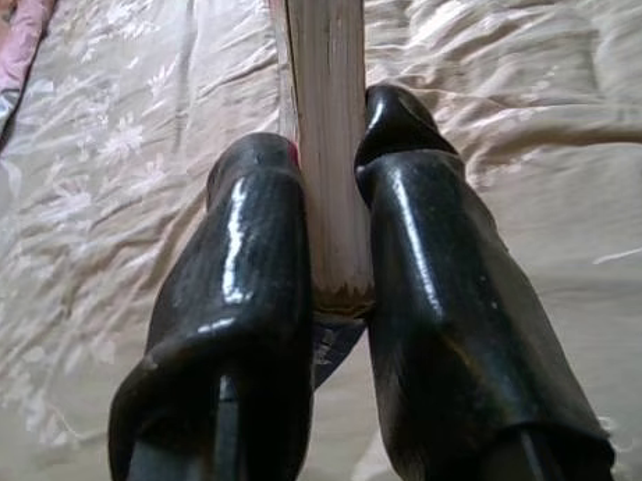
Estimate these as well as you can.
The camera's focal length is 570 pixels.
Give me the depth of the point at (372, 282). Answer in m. 0.079 m
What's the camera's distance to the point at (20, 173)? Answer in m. 0.785 m
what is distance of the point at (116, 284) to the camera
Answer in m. 0.568 m
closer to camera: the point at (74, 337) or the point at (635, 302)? the point at (635, 302)
